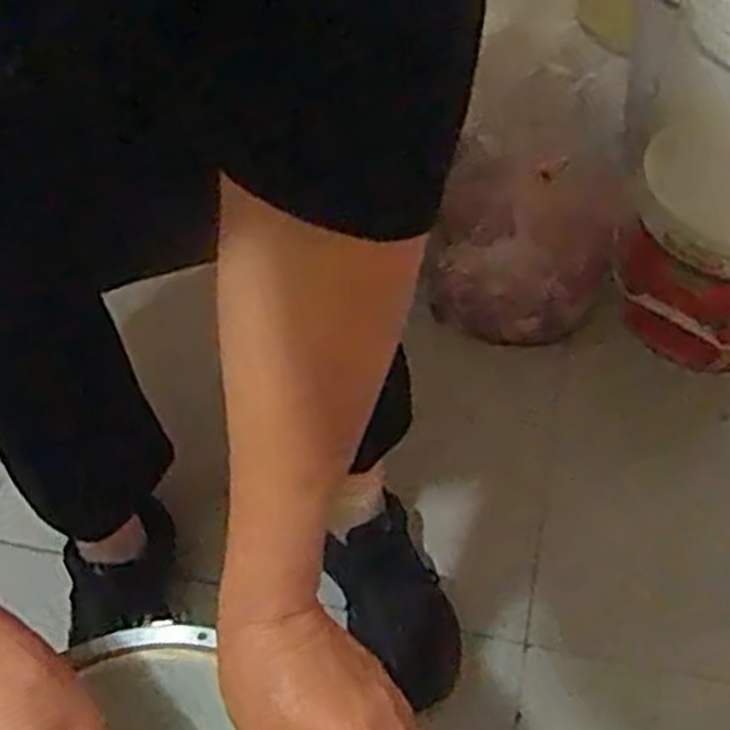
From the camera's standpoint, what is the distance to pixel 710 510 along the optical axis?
1.031m

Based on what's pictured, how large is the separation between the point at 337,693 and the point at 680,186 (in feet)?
2.383

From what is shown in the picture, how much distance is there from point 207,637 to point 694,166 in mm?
717

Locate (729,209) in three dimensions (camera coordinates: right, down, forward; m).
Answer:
(0.364, -0.152, 0.894)

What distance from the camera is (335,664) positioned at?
407 mm

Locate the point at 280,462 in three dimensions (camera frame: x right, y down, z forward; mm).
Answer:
(-35, 42, 376)

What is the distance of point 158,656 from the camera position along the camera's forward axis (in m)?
0.455

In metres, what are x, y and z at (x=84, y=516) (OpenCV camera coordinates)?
(-0.256, 0.142, 0.827)

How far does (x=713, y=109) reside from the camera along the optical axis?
35.19 inches

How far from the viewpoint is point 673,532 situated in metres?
1.007

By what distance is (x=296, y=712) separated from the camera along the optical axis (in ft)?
1.301

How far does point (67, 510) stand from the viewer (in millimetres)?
818

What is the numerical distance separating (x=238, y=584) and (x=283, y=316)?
14.1 centimetres

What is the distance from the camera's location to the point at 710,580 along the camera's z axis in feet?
3.205

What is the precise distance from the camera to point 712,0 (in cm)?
82.4
